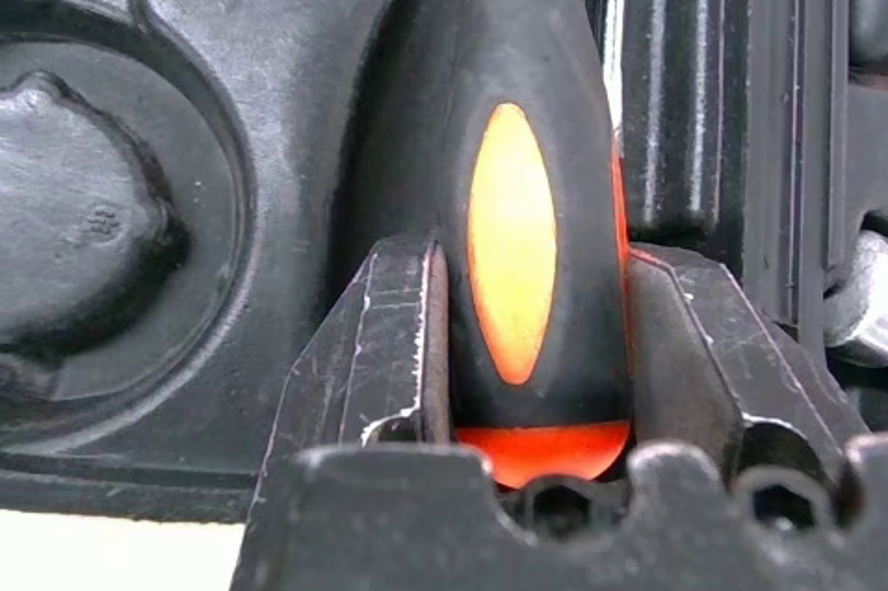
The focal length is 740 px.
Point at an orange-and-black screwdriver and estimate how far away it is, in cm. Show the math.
Location: (522, 229)
Edge pixels: (446, 144), (609, 134)
Apparent span = sqrt((609 - 446)^2 + (144 - 134)^2) = 163 px
True span ≈ 2.0 cm
Depth = focal length * true span / apparent span = 740 * 2.0 / 163 = 9.1 cm
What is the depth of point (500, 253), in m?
0.085
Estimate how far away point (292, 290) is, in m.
0.095
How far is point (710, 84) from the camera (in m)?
0.119
